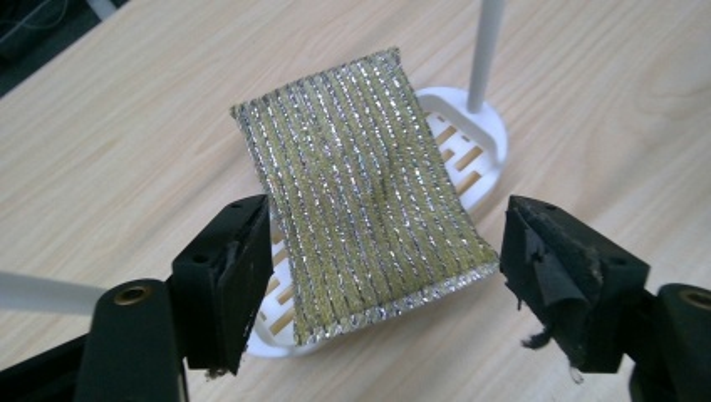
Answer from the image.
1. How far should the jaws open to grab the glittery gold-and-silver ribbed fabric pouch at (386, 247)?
8.0 centimetres
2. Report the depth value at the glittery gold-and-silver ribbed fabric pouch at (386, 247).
15.9 centimetres
